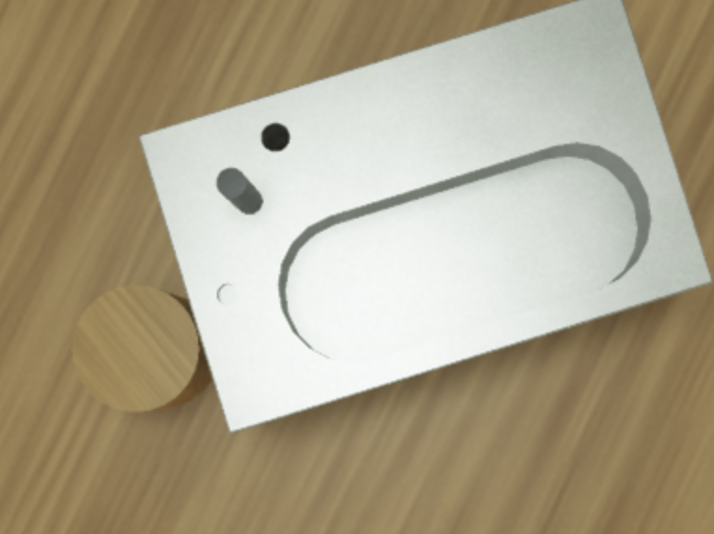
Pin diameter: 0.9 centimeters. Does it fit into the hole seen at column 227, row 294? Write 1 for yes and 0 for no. 0
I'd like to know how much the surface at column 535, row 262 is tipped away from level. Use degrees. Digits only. 0
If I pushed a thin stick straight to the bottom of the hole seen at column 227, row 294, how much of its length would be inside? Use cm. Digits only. 0.4
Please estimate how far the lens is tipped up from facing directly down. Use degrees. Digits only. 6
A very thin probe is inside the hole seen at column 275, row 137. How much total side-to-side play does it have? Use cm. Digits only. 0.6
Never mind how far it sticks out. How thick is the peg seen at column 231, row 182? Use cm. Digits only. 0.6
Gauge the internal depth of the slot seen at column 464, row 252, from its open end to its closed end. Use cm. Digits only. 1.8
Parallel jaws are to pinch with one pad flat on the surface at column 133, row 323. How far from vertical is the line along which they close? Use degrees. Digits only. 0
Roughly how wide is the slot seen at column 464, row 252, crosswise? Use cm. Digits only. 3.2
